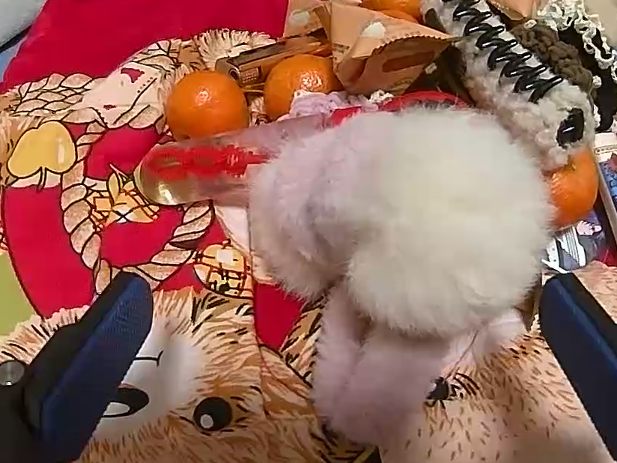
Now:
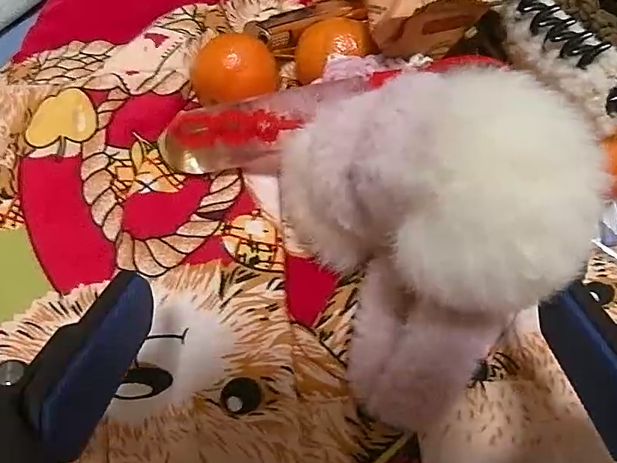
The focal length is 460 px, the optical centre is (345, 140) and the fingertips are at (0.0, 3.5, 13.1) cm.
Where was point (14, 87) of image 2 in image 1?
out of view
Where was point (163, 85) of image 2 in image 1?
[139, 119]
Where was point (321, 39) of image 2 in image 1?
[288, 76]
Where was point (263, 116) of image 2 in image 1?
[232, 151]
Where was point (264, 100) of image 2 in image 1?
[234, 136]
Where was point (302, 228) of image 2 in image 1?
[268, 257]
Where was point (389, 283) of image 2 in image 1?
[348, 309]
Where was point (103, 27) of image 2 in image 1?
[82, 60]
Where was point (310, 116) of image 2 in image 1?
[274, 152]
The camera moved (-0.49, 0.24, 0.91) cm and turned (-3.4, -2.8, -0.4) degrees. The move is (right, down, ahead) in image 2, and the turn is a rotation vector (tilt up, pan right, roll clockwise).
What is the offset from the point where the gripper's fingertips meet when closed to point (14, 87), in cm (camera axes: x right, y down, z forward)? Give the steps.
Match in image 1: out of view, so can't triangulate
Depth: about 17.1 cm
Right of the camera: about -15.3 cm
Down from the camera: about -2.5 cm
From the fingertips = (right, down, depth) - fingertips = (-15.3, -2.5, 17.1) - (0.0, 3.5, 13.1) = (-15.3, -6.0, 4.0) cm
Between the fingers? no
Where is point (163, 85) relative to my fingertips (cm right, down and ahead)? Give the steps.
Match in image 1: (139, 119)
Lens distortion: too large to triangulate
Depth: about 19.0 cm
Right of the camera: about -8.0 cm
Down from the camera: about -2.5 cm
From the fingertips = (right, down, depth) - fingertips = (-8.0, -2.5, 19.0) - (0.0, 3.5, 13.1) = (-8.0, -6.0, 5.9) cm
Between the fingers? no
